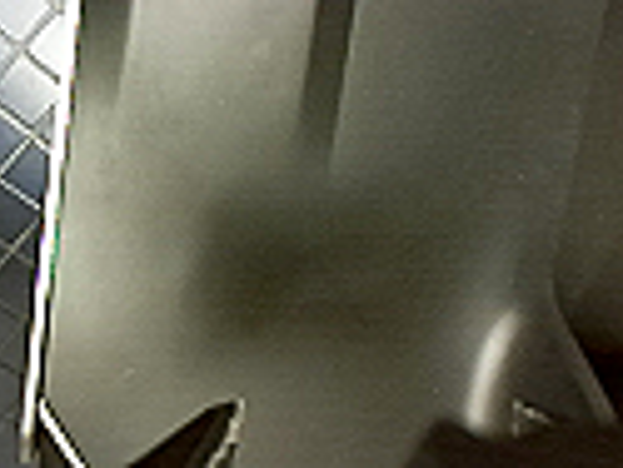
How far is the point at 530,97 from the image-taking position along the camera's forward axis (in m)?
0.21

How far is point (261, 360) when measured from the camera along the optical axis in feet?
0.61

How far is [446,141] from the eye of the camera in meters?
0.20

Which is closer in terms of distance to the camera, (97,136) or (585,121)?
(97,136)

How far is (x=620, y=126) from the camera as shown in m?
0.27

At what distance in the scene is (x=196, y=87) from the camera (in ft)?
0.54

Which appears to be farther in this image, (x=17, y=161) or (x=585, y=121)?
(x=17, y=161)

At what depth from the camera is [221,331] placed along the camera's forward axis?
17.9 cm

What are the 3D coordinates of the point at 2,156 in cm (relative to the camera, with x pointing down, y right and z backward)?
(-7.3, -29.0, -40.7)

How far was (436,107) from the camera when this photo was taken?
0.20 metres

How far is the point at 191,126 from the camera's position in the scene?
0.17m

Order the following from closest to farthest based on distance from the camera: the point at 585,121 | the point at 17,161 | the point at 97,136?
the point at 97,136 < the point at 585,121 < the point at 17,161

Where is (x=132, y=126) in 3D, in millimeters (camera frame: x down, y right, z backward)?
(-39, -66, -161)

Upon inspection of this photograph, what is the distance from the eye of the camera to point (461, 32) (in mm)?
197

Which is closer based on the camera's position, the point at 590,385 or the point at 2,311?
the point at 590,385

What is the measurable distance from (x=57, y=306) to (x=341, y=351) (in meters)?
0.12

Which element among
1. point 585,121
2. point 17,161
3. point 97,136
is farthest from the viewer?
point 17,161

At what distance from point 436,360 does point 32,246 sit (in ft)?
1.34

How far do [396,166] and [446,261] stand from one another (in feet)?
0.16

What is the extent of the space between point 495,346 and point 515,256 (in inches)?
1.70

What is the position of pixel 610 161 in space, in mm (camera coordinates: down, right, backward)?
(-42, 174, -268)

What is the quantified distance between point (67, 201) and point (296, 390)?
4.66 inches

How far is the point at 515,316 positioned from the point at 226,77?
167 millimetres
